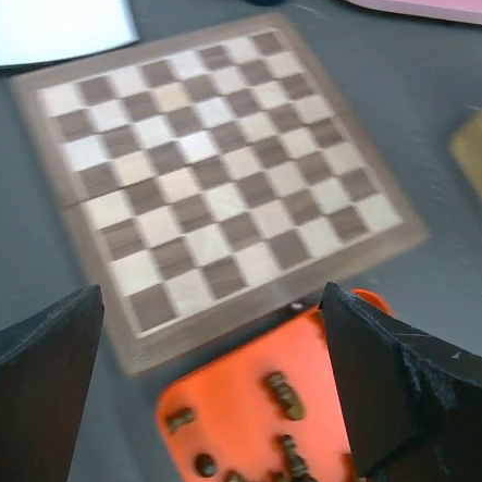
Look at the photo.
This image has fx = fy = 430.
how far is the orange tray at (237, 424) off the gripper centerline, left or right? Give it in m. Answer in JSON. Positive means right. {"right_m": 0.021}
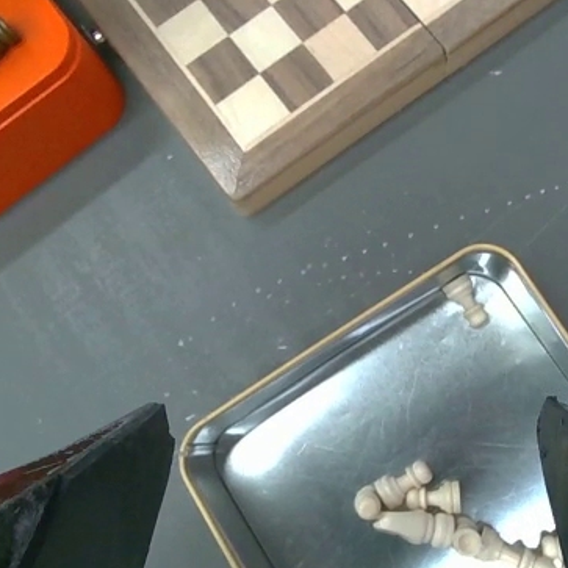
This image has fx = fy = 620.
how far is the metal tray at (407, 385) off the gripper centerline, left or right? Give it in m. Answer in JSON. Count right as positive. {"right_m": 0.024}
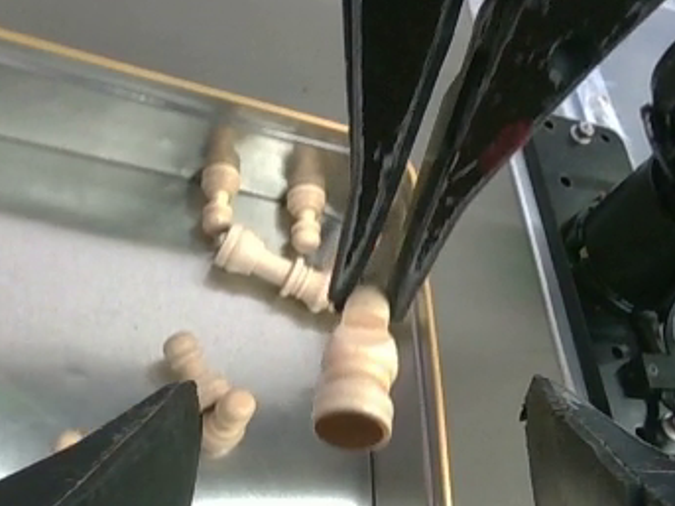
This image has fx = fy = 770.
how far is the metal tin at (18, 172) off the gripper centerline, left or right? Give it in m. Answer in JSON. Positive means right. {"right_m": -0.127}
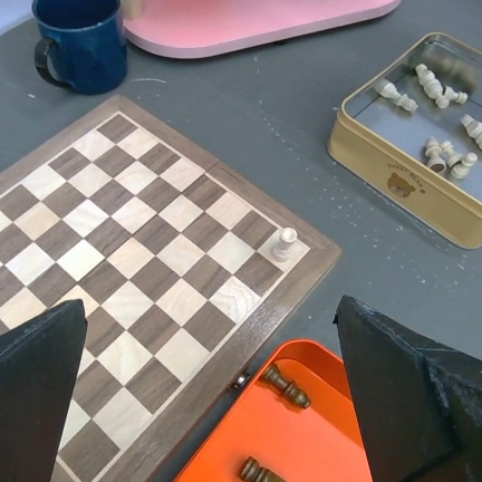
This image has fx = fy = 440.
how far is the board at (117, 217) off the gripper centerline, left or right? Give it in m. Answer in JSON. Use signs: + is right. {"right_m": -0.081}
